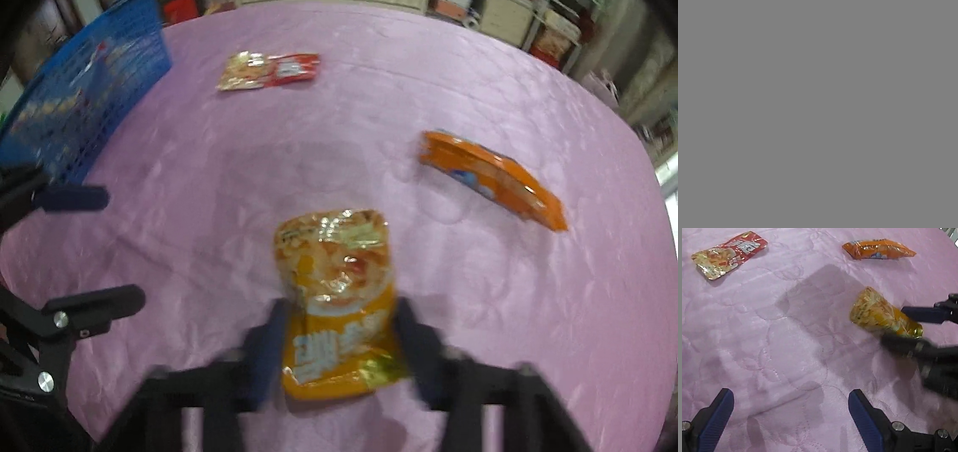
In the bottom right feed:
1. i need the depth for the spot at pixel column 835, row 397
13.7 cm.
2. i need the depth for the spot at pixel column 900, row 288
20.0 cm.
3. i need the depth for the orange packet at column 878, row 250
20.1 cm.
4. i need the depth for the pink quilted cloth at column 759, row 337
14.1 cm.
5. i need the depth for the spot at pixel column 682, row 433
5.1 cm.
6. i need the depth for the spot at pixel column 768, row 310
15.2 cm.
